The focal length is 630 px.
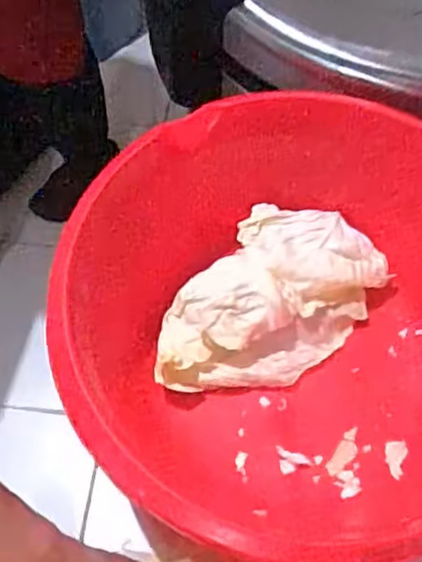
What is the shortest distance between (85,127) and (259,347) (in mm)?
1226

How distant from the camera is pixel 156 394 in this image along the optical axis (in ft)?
1.507

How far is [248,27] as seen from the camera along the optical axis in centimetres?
51.0

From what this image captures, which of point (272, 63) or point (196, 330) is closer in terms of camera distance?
point (196, 330)

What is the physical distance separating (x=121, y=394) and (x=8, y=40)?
1.048 m

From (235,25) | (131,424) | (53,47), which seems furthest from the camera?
(53,47)

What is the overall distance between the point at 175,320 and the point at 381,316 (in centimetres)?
17.0

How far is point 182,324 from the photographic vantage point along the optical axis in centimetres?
47.3

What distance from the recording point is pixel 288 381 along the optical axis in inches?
18.96

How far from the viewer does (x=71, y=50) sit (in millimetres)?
1338

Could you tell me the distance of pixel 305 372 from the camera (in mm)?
486

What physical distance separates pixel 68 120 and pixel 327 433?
1.270 meters

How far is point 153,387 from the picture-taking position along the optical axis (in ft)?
1.509

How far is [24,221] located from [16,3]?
2.026 feet

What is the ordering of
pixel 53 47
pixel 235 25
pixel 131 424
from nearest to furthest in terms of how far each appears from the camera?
pixel 131 424 → pixel 235 25 → pixel 53 47

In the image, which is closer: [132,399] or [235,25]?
[132,399]

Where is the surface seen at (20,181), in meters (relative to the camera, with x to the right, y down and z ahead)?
(-0.484, -0.253, 1.614)

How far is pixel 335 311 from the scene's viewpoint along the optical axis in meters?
0.494

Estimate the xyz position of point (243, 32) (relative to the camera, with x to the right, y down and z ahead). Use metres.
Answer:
(0.027, -0.202, 0.515)

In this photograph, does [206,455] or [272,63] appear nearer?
[206,455]

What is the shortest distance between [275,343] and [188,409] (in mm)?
82

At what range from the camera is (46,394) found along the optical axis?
4.898 ft

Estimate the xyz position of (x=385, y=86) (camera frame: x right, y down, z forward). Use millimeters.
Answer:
(132, -147, 483)
